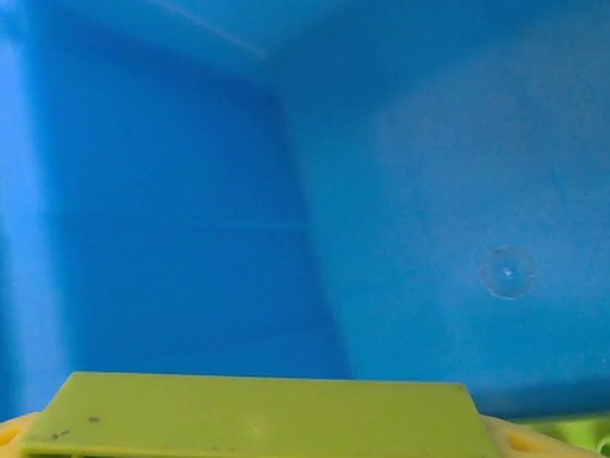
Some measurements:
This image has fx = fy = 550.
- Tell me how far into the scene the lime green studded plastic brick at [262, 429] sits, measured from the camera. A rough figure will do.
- Around 7 cm.
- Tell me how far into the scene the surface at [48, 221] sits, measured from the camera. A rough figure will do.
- Around 12 cm.
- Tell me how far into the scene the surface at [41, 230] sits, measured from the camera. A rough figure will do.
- Around 12 cm.
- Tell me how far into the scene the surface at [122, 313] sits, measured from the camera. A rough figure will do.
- Around 13 cm.
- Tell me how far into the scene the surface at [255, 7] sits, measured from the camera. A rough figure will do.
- Around 19 cm.
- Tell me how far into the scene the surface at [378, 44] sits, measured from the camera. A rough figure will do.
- Around 20 cm.
